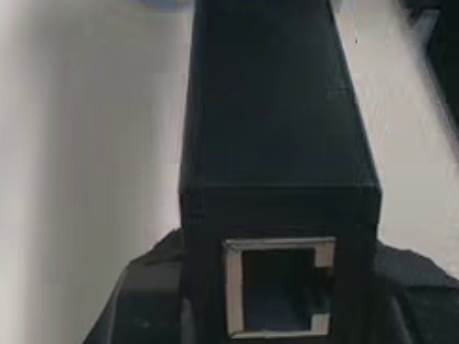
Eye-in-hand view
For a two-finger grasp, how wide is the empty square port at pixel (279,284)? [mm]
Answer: Approximately 11 mm
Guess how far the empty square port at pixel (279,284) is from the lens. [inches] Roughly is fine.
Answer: Approximately 3 in
